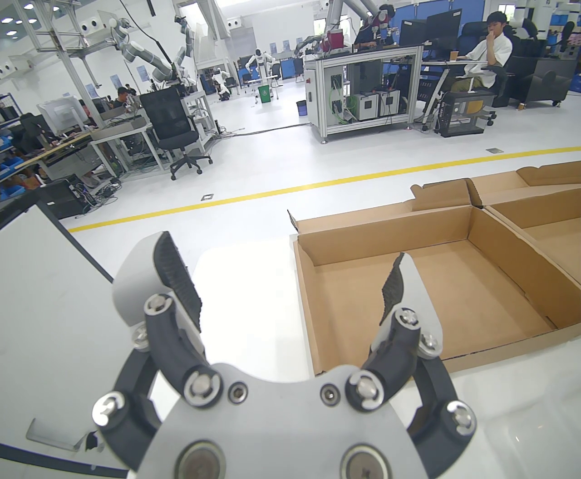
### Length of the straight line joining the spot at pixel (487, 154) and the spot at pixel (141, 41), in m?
approximately 4.65 m

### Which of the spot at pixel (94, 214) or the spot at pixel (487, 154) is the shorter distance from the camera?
the spot at pixel (487, 154)

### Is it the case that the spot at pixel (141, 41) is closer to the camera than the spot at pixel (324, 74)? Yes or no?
no

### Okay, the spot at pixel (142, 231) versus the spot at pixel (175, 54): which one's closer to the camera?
the spot at pixel (142, 231)

